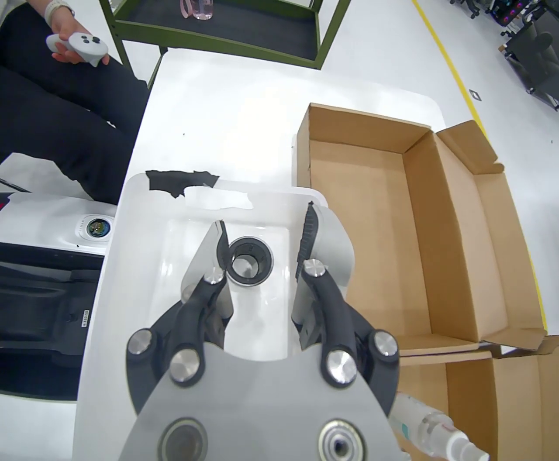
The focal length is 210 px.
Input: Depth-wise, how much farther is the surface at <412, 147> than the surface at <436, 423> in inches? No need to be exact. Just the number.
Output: 8
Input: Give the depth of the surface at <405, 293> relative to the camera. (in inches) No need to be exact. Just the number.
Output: 12
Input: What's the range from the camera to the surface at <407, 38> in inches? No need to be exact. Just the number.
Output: 61
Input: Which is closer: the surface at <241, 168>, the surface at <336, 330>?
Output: surface at <336, 330>
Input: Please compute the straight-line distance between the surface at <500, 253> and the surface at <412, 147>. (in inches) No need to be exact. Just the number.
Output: 10
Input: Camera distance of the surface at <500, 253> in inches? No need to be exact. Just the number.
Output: 14
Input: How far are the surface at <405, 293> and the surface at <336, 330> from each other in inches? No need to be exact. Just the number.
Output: 12
